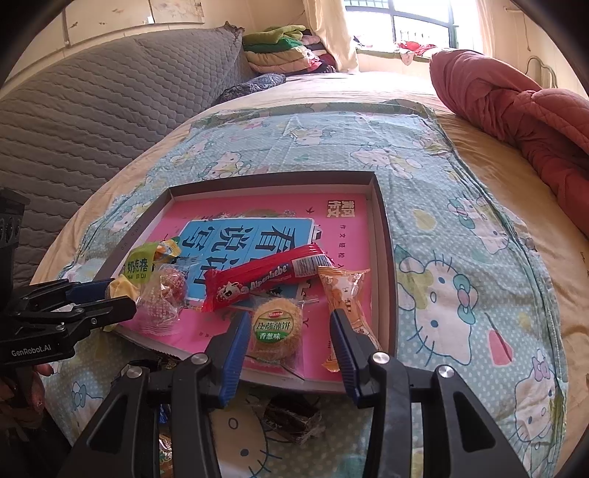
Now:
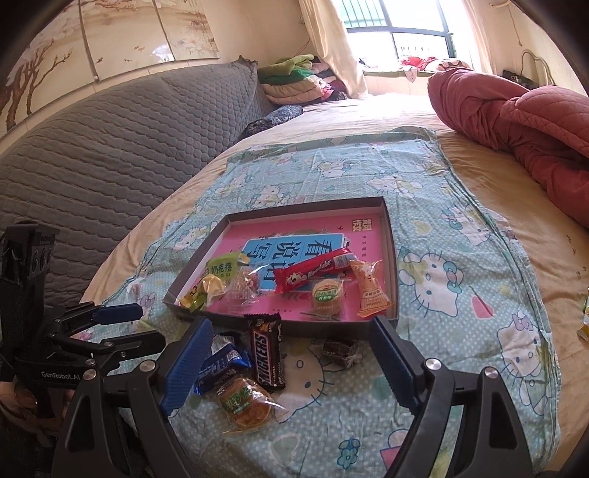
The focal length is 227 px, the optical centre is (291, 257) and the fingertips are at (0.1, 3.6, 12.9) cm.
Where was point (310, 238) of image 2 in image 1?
[266, 223]
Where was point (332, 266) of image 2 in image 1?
[289, 273]
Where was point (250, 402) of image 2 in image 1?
[165, 471]
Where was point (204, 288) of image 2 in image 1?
[111, 295]
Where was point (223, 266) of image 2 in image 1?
[138, 264]
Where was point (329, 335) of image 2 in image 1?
[275, 394]
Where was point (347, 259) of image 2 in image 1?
[314, 263]
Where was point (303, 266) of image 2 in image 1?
[245, 270]
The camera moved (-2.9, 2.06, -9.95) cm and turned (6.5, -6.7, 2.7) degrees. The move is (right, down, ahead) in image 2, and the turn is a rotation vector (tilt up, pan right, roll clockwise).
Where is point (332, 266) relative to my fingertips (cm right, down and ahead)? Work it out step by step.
Same point in image 1: (289, 273)
Lens distortion: small
Without the rotation = (289, 273) rotated by (-6.5, 6.7, -2.7) degrees = (317, 299)
Shift in y = 299 - 266 = 33 px
Pixels from centre = 299 - 257 = 42 px
Depth = (focal length × move down - pixels from centre × move ahead) / shift = (227 × 2.06 - 42 × (-9.95)) / 33 = (467.62 - (-417.9)) / 33 = 885.52 / 33 = 26.8 cm
Right of the camera = (x - centre x) × depth / focal length = (332 - 291) × 26.8 / 227 = 4.8 cm
Down from the camera = (y - centre y) × depth / focal length = (266 - 257) × 26.8 / 227 = 1.1 cm
From the fingertips = (right, down, depth) - fingertips = (4.8, 1.1, 26.8) - (0.1, 3.6, 12.9) = (4.7, -2.5, 13.9) cm
Is that point where the fingertips would close? no
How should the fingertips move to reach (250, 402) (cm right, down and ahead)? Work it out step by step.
Same point in image 1: (165, 471)
Lens distortion: too large to triangulate
Depth ≈ 16.8 cm
Right of the camera ≈ -3.6 cm
Down from the camera ≈ 12.8 cm
From the fingertips = (right, down, depth) - fingertips = (-3.6, 12.8, 16.8) - (0.1, 3.6, 12.9) = (-3.7, 9.2, 3.9) cm
Is that point where the fingertips would close? no
